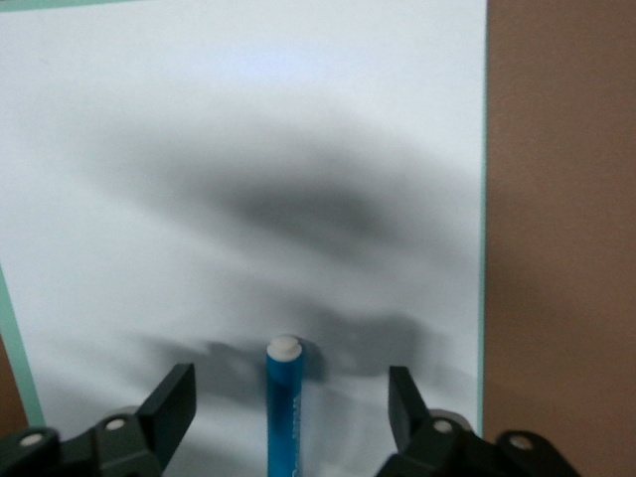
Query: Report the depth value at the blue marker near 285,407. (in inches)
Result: 6.6 inches
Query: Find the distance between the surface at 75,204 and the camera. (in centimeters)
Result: 16.2 centimeters
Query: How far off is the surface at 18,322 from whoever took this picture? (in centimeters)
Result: 17.6 centimeters
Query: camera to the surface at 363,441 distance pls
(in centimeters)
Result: 18.6 centimeters
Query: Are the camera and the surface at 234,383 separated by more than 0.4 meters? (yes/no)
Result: No
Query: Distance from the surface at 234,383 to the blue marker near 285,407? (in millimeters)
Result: 29 millimeters
